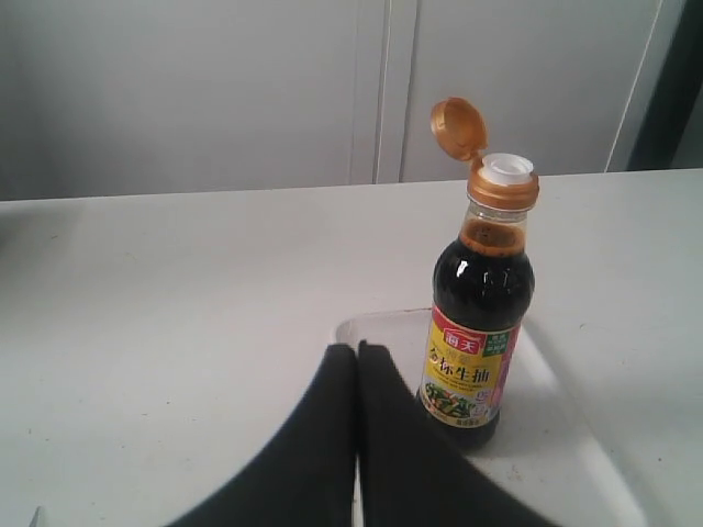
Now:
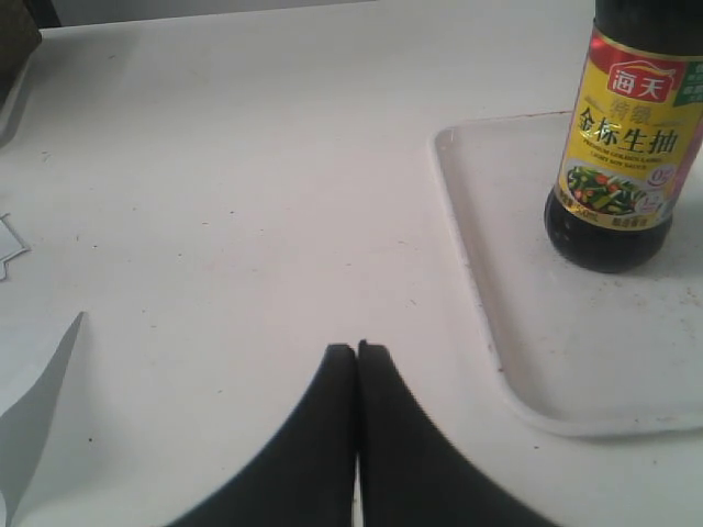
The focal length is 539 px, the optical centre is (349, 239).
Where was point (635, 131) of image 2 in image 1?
[462, 368]
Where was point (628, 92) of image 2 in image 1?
[455, 346]
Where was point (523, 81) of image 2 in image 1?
[404, 275]
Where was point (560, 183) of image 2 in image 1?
[422, 390]
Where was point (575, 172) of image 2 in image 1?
[430, 386]
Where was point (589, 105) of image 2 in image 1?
[434, 347]
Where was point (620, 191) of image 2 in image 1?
[458, 403]
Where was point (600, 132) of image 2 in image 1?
[442, 365]
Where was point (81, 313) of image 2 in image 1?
[38, 507]
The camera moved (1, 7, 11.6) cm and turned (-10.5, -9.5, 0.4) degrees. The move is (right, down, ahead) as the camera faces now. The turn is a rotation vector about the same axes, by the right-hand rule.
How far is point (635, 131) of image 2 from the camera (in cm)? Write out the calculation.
Same point in image 1: (462, 368)
Lens distortion: small
Without the rotation = (462, 368) rotated by (10.5, 9.5, -0.4) degrees = (556, 269)
Disparity in y = 269 - 131 = 138 px
Pixels from centre = 269 - 239 = 30 px
Depth = (focal length * move down - pixels from centre * move ahead) / disparity = (539 * 7 - 30 * 11.6) / 138 = (3773 - 348) / 138 = 3425 / 138 = 24.8 cm
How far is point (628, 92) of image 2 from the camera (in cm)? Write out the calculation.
Same point in image 1: (455, 346)
Lens distortion: small
Without the rotation = (455, 346) rotated by (10.5, 9.5, -0.4) degrees = (549, 247)
Disparity in y = 247 - 92 = 155 px
Pixels from centre = 247 - 239 = 8 px
Depth = (focal length * move down - pixels from centre * move ahead) / disparity = (539 * 7 - 8 * 11.6) / 155 = (3773 - 92.8) / 155 = 3680.2 / 155 = 23.7 cm
